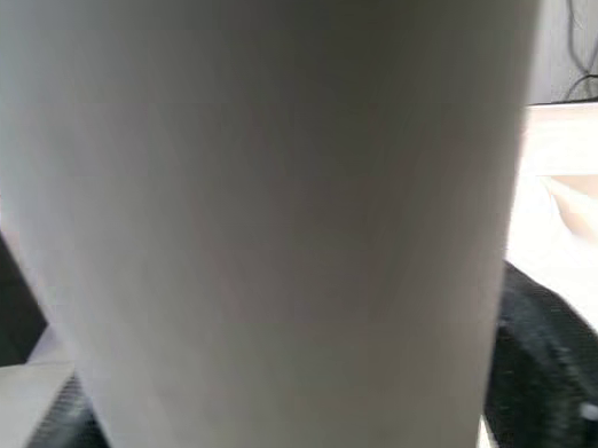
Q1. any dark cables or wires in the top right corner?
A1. Yes, there are some thin dark wires up there.

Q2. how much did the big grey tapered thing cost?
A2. Can't tell from a photo.

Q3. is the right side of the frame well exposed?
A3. Not really, the pale area on the right is very bright and looks washed out.

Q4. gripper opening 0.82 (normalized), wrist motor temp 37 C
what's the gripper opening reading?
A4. 0.82 normalized

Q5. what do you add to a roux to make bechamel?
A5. Milk

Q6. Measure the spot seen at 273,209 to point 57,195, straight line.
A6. Somewhere around 2.1 cm.

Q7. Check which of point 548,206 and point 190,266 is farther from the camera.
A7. point 548,206

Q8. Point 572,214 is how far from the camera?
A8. It's roughly 33.4 cm from the lens.

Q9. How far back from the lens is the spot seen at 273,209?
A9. The spot seen at 273,209 sits about 4.4 cm away.

